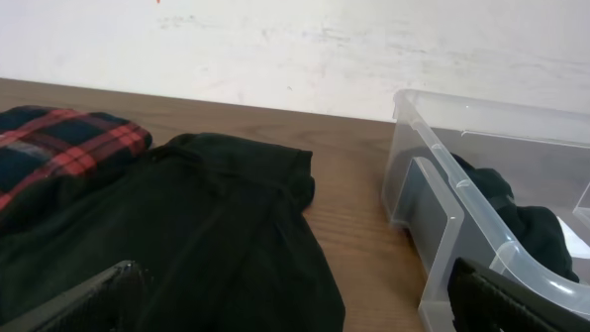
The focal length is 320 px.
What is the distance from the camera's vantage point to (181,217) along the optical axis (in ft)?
0.868

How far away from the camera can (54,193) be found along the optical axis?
0.899 feet

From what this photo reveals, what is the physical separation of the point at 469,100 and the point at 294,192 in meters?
0.230

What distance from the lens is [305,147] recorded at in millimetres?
497

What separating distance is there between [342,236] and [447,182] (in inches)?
5.12

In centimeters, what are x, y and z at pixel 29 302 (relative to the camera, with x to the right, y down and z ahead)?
(-16.8, 8.6, 19.8)

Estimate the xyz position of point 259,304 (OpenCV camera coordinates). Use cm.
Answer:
(-2.4, 9.5, 22.1)

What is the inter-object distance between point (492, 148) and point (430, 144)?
182mm

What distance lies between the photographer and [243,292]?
0.734 feet

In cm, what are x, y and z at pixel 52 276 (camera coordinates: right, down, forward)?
(-16.2, 7.4, 21.1)

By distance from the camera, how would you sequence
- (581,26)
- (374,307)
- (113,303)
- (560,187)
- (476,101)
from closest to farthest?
1. (113,303)
2. (374,307)
3. (476,101)
4. (560,187)
5. (581,26)

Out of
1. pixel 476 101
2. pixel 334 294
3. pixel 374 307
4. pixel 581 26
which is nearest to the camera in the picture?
pixel 334 294

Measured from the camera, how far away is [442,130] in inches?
14.98

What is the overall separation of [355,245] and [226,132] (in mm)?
275

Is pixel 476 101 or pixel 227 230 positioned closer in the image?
pixel 227 230

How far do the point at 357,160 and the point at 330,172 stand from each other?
6.5cm

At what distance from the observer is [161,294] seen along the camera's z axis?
20.5cm

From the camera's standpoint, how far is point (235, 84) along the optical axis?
0.578 meters

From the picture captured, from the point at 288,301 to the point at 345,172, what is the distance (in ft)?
0.816

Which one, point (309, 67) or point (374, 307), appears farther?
point (309, 67)

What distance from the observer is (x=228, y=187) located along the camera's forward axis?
1.014 ft

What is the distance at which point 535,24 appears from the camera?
523mm

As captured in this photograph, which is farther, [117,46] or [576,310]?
[117,46]
